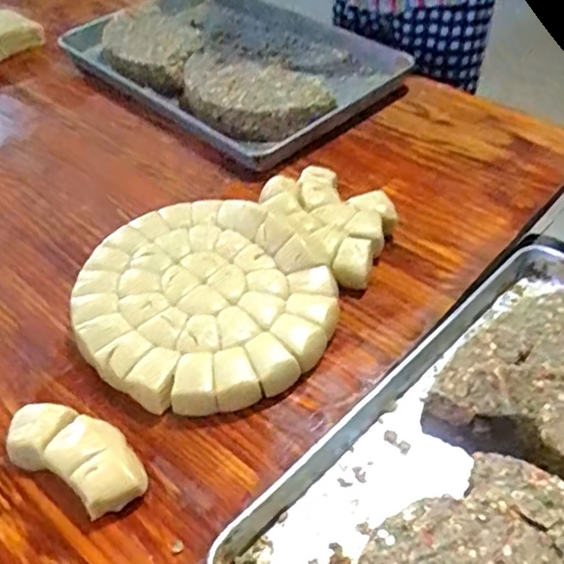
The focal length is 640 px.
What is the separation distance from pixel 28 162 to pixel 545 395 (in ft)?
3.042

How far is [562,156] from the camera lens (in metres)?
0.992

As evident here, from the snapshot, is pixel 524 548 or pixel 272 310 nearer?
pixel 524 548

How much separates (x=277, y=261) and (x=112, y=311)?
21.1 centimetres

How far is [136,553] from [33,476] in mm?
148

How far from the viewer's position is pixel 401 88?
1.139 m

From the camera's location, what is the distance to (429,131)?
3.509 feet

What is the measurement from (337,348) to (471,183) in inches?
14.92

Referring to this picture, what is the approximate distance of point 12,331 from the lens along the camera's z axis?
796 mm

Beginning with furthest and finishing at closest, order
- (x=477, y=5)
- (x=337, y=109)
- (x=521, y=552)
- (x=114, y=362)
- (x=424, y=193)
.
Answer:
(x=477, y=5) > (x=337, y=109) > (x=424, y=193) > (x=114, y=362) > (x=521, y=552)

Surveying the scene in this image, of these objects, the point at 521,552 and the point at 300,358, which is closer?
the point at 521,552

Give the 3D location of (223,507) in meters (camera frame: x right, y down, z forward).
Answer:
(-0.057, 0.221, 0.623)

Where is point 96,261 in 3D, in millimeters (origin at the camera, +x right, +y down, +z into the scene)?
(-242, -27, 824)

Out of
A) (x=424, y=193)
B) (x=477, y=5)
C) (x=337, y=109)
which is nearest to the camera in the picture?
(x=424, y=193)

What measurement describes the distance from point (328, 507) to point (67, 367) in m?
0.348

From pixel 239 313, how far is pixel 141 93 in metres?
0.592

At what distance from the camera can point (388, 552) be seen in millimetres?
575

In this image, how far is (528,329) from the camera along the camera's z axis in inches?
29.43

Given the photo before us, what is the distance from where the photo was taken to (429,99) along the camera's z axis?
114.9cm

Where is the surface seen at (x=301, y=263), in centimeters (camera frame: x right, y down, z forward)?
(2.5, -2.4, 79.4)

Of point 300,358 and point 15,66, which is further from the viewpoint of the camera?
point 15,66

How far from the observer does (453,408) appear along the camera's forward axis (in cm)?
70.1

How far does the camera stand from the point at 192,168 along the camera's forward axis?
3.313ft
